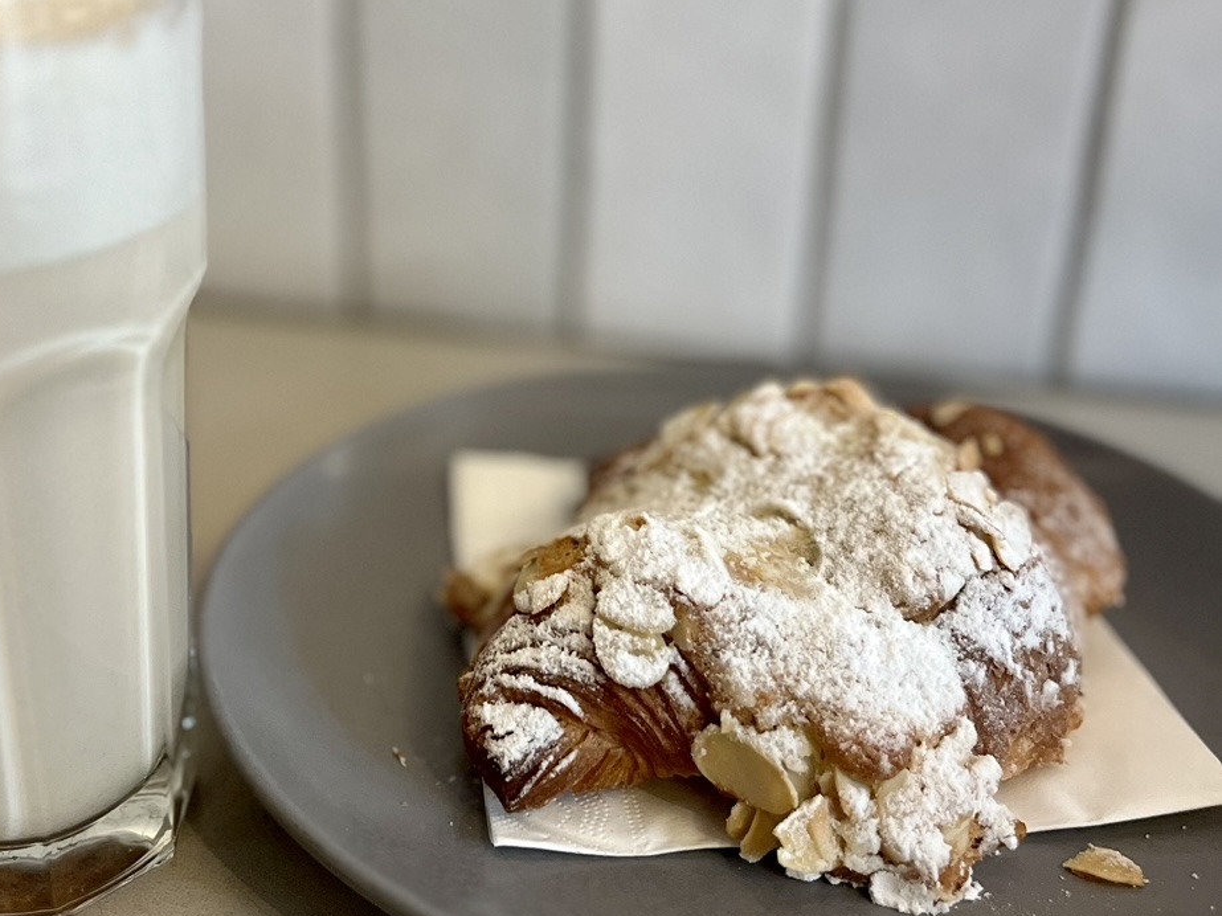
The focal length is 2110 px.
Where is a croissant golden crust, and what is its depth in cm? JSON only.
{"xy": [791, 637], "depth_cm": 41.3}
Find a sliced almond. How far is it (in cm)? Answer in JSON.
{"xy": [744, 772], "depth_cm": 40.8}
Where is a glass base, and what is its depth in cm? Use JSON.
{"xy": [25, 866], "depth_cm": 41.5}
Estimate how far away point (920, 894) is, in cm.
39.7
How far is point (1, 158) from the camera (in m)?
0.36
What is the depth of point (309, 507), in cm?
52.3
